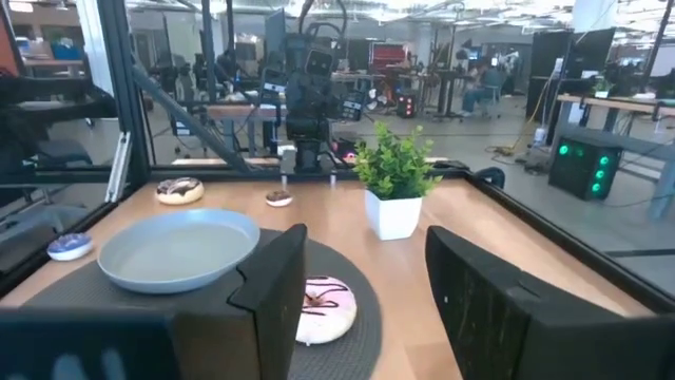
how should the end effector move to reach the cream donut seen at (x=329, y=305), relative to itself
Reply in plain English.
The arm brings its fingertips to the cream donut seen at (x=329, y=305) by translating the gripper 0.7 in left, 6.3 in down and 6.7 in forward.
How far forward along the gripper's pointing direction does the small potted plant seen at (x=392, y=168) sit relative to the gripper's fingertips? Reply in plain English.
The approach-axis offset between the TCP and the small potted plant seen at (x=392, y=168) is 14.4 in.
Does the small potted plant seen at (x=392, y=168) lie left or right of the jaws? Reply in plain English.
Measured against the claw, the small potted plant seen at (x=392, y=168) lies right.
